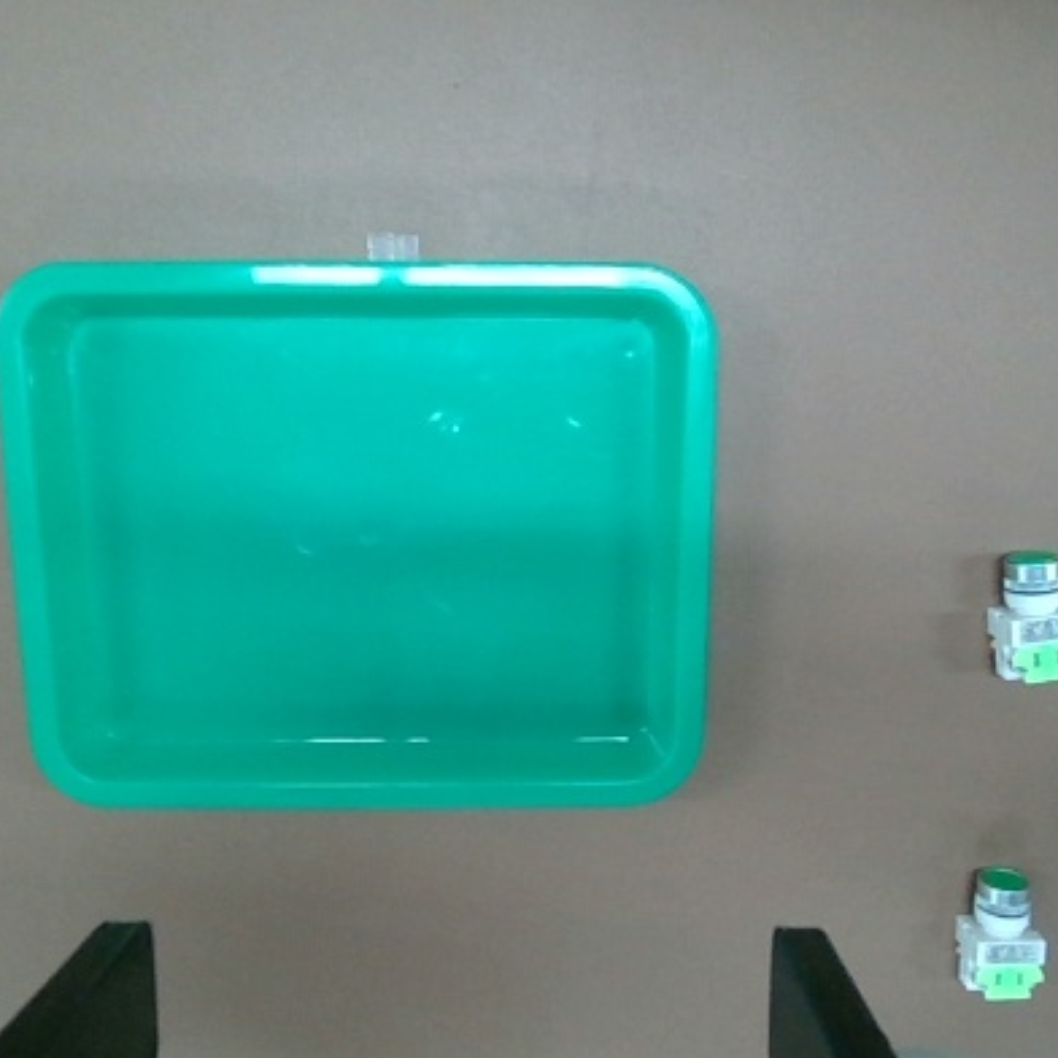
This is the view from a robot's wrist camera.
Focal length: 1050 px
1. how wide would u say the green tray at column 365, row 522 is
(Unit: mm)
333 millimetres
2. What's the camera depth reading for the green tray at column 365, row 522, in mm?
525 millimetres
